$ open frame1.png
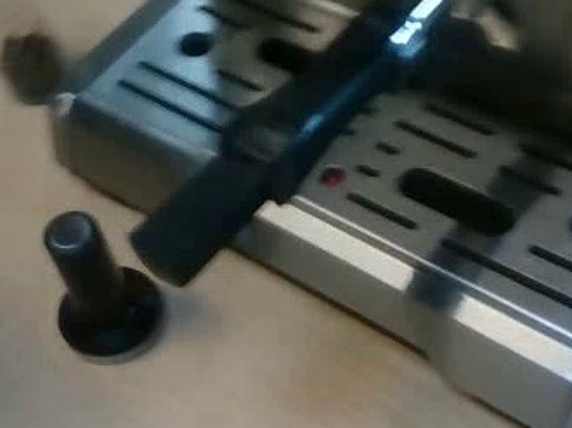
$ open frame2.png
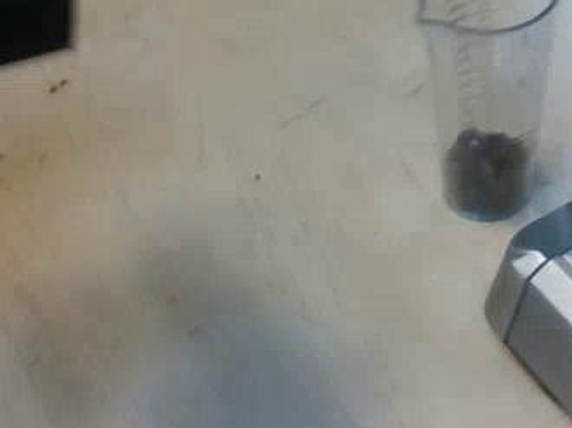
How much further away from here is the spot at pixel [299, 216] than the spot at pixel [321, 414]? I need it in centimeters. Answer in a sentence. The difference in camera distance, the spot at pixel [299, 216] minus the spot at pixel [321, 414], is 7.2 centimetres.
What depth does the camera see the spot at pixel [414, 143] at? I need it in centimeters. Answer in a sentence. The range from the camera to the spot at pixel [414, 143] is 52.0 centimetres.
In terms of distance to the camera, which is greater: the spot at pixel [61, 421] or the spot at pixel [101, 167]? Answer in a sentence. Comparing the spot at pixel [61, 421] with the spot at pixel [101, 167], the object at greater depth is the spot at pixel [101, 167].
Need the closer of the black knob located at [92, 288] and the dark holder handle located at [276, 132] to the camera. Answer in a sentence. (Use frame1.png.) Out of the black knob located at [92, 288] and the dark holder handle located at [276, 132], closest to the camera is the dark holder handle.
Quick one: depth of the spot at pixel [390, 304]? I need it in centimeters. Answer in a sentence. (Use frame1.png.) The spot at pixel [390, 304] sits 44.5 centimetres from the camera.
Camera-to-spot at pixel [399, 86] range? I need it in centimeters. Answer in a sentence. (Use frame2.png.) The scene depth at the spot at pixel [399, 86] is 54.8 centimetres.
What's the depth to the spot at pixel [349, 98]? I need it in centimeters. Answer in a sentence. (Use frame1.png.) The camera is separated from the spot at pixel [349, 98] by 36.2 centimetres.
